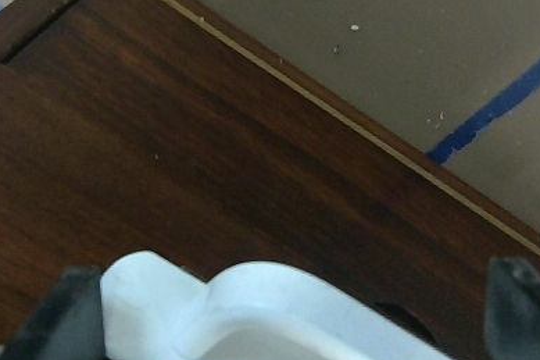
Using the camera on the wrist, should the hand be nudged up or down to point right at the white handle at (319, 346)? From the wrist cam's viewpoint, getting the tool on the white handle at (319, 346) means going down.
How much left-right adjustment before the fingers are lined up with the white handle at (319, 346)? The off-center distance of the white handle at (319, 346) from the gripper centerline is 0.005 m to the right.
